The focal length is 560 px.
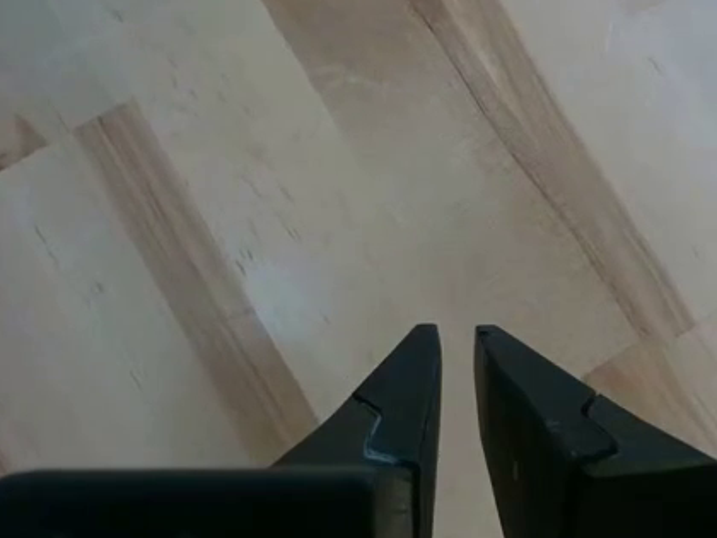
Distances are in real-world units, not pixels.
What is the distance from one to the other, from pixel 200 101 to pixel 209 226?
0.04 m

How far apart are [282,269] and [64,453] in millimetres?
73

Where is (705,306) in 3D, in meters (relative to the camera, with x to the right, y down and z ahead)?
(0.095, 0.010, 0.143)

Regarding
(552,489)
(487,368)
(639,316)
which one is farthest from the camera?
(639,316)

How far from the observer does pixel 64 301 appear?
0.15 m

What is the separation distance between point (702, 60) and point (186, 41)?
14.6 centimetres

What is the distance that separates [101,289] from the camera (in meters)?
0.15

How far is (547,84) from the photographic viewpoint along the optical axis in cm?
15.1

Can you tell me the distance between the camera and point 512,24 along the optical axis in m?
0.15

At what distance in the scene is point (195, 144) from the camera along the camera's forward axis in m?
0.16

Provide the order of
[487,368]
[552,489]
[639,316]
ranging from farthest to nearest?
[639,316]
[487,368]
[552,489]

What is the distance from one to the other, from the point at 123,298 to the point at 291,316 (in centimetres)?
4.5

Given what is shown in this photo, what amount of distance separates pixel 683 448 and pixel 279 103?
0.427ft

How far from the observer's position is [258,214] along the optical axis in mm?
154

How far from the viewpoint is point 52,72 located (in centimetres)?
16.1

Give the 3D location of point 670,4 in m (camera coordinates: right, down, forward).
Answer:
(0.090, -0.076, 0.150)

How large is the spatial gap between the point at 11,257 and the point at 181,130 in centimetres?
5.6

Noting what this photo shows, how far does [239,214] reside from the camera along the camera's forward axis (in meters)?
0.15

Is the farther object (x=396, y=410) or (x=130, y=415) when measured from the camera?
(x=130, y=415)

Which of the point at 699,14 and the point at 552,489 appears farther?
the point at 699,14

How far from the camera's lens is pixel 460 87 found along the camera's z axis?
0.15 meters

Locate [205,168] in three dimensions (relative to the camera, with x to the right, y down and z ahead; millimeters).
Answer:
(-41, -27, 156)

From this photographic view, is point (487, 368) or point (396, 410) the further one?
point (487, 368)
